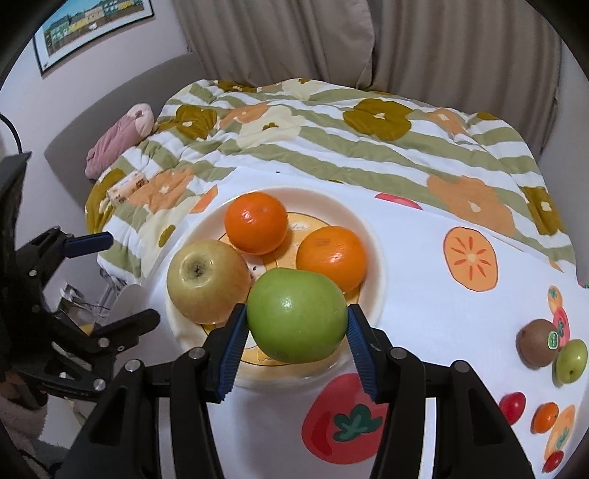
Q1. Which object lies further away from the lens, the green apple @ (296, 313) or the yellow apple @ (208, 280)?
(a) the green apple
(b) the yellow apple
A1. (b)

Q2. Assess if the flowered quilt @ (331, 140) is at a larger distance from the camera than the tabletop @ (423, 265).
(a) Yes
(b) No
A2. (a)

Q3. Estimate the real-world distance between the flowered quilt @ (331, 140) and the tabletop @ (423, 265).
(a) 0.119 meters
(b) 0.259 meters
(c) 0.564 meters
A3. (c)

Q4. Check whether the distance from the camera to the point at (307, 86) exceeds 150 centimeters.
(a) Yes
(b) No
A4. (b)

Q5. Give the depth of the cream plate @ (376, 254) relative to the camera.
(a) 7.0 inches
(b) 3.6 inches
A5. (a)

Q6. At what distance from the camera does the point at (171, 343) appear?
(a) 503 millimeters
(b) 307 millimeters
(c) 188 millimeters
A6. (c)

